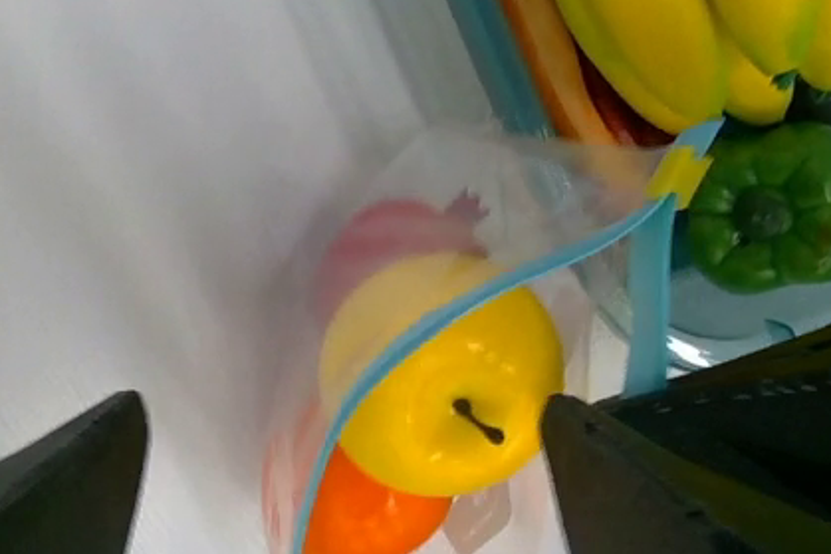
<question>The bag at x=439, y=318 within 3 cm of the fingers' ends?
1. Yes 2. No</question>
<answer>2.</answer>
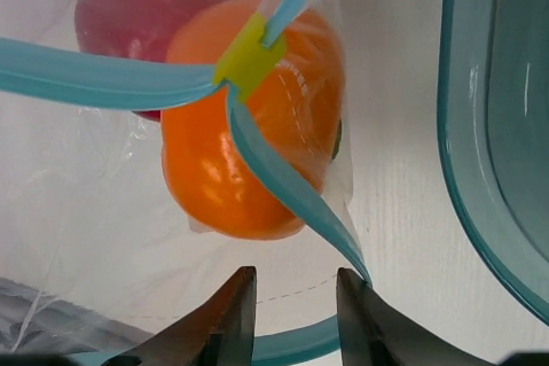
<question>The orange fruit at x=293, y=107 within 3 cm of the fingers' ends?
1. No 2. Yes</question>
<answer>1.</answer>
